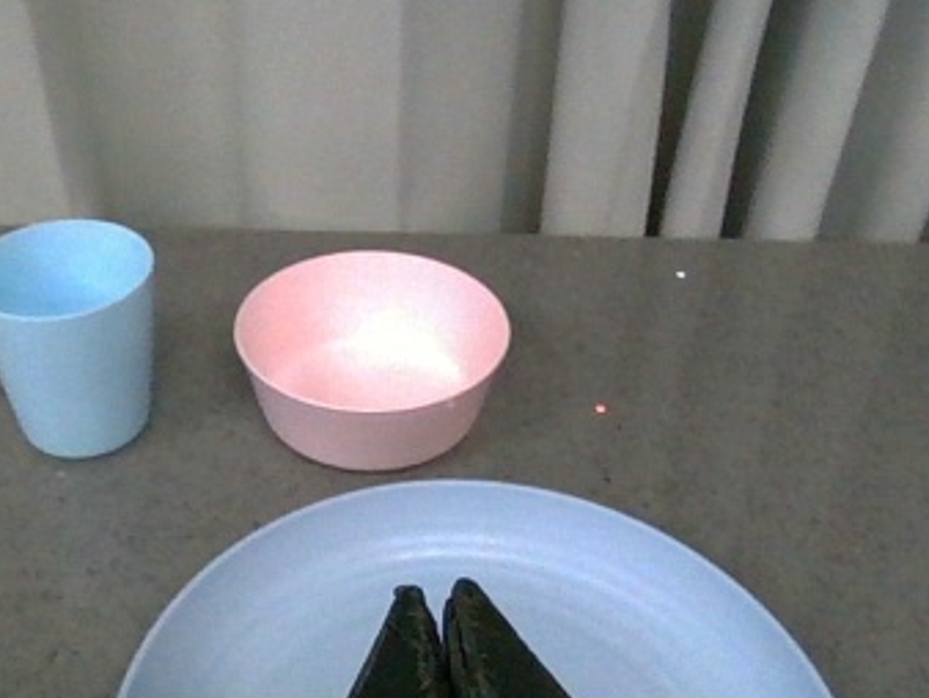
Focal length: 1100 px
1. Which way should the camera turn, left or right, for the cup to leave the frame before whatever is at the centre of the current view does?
right
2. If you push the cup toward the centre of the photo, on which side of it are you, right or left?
left
